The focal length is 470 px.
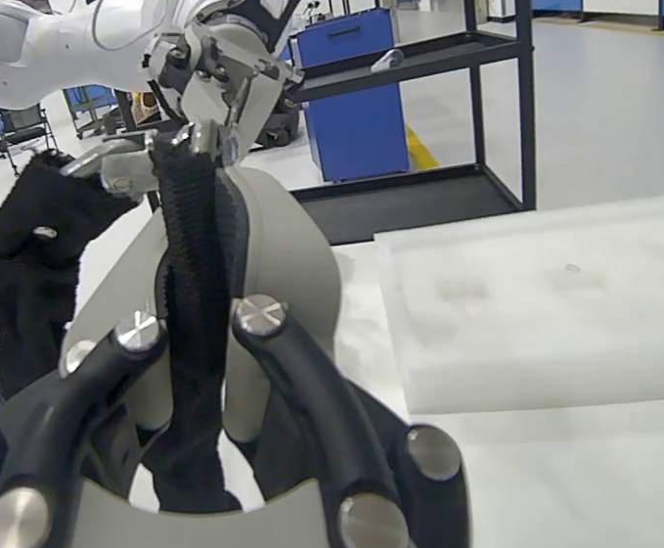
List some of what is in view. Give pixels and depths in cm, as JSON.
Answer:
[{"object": "black shelf rack", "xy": [520, 8], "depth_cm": 80.6}, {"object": "white foam tray", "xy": [585, 314], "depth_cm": 39.9}]

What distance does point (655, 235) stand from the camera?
0.48m

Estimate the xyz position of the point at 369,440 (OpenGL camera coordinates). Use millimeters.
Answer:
(4, -23, -72)

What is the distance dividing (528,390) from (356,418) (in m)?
0.33

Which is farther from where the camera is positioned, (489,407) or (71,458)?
(489,407)

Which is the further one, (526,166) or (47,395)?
(526,166)

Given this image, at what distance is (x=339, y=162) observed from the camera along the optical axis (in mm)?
2465

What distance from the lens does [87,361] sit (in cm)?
7.6

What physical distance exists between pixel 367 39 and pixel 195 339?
230.5 cm

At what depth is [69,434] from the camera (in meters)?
0.07

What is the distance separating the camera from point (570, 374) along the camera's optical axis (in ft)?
1.19

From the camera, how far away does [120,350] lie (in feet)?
0.26

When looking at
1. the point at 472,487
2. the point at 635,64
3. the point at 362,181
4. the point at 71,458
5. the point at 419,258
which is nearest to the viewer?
the point at 71,458

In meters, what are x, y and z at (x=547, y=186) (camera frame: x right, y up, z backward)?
(0.860, 0.360, -2.116)

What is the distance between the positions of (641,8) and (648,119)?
6.980 ft

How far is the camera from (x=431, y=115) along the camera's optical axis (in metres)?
3.26

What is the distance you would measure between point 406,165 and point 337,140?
36.6cm

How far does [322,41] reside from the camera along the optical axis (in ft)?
6.85
